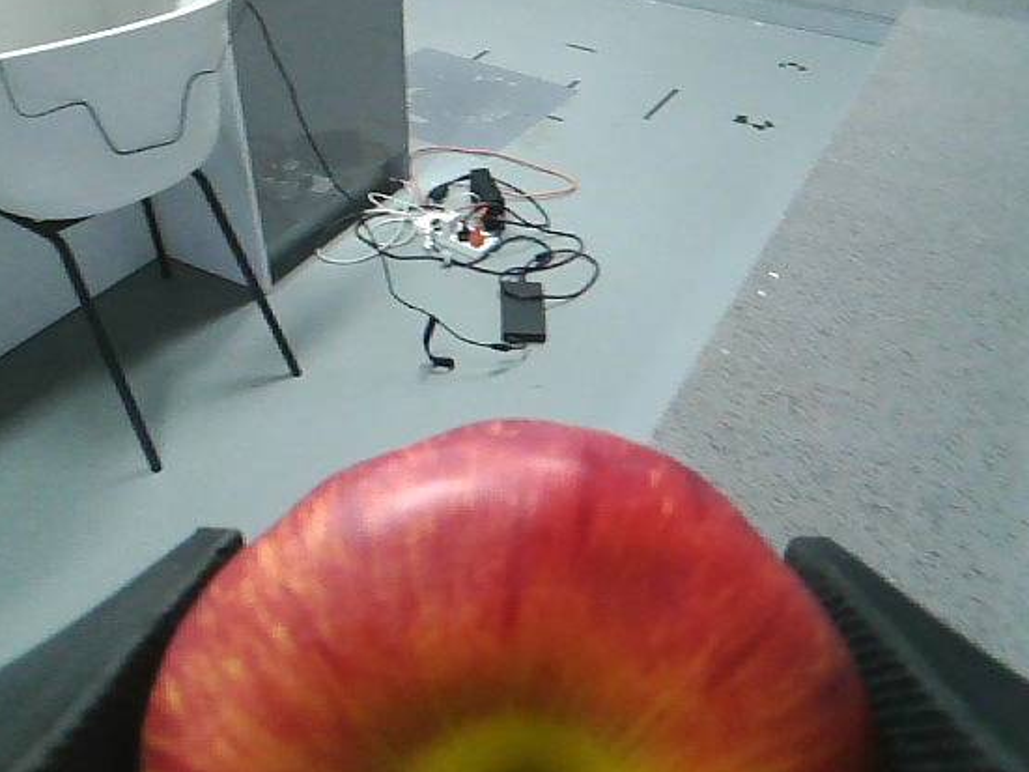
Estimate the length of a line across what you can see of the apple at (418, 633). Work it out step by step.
Real size: about 6.7 cm
Endpoints: (176, 633), (839, 633)
Apparent size = 839 - 176 = 663 px
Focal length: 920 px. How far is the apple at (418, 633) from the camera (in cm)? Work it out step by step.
Depth = focal length * real size / apparent size = 920 * 6.7 / 663 = 9.3 cm
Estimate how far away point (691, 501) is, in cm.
9.6
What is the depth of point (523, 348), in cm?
203.2
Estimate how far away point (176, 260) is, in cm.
223.5
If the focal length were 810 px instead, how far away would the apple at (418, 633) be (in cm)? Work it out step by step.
Depth = focal length * real size / apparent size = 810 * 6.7 / 663 = 8.2 cm
